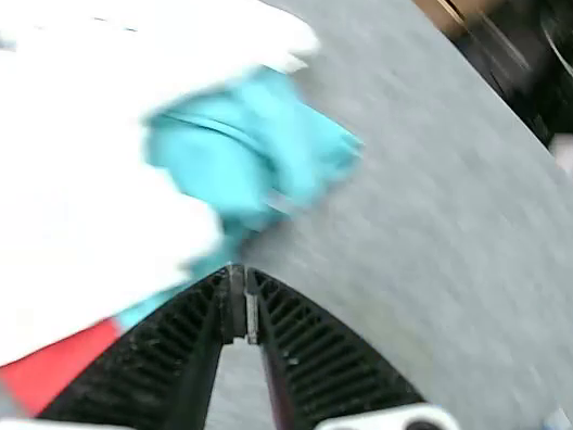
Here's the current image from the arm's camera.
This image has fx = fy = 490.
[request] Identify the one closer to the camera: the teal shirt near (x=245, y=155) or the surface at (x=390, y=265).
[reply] the teal shirt near (x=245, y=155)
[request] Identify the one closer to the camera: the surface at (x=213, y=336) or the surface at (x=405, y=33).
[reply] the surface at (x=213, y=336)
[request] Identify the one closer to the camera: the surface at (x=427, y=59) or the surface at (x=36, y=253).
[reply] the surface at (x=36, y=253)
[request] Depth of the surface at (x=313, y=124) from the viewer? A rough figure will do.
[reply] 283 millimeters
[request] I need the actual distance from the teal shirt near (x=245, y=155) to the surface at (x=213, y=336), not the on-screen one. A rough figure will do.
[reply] 156 millimeters
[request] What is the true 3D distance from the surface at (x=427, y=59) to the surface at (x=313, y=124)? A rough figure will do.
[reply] 165 millimeters
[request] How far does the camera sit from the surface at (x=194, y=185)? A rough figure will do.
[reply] 253 millimeters
